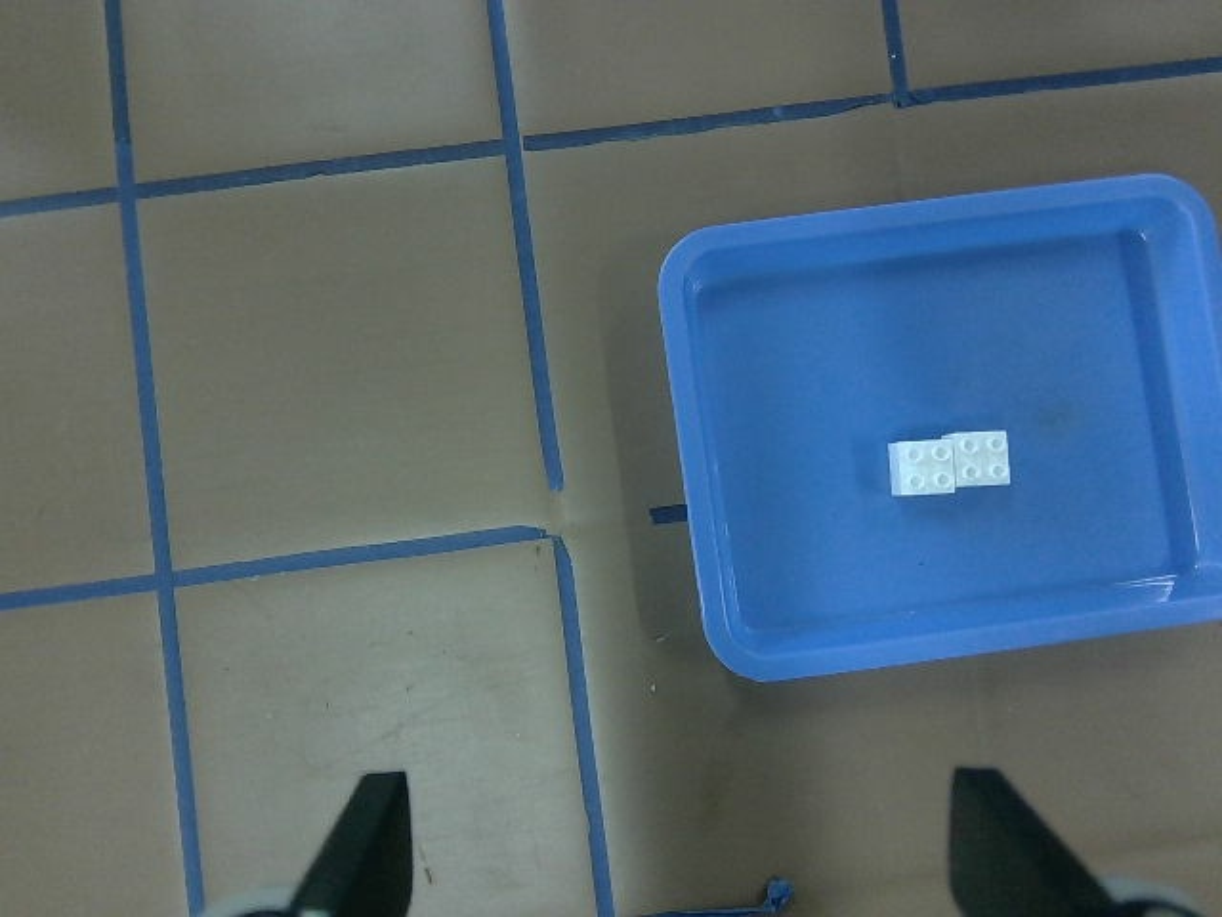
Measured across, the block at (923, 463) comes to 3.7 cm.
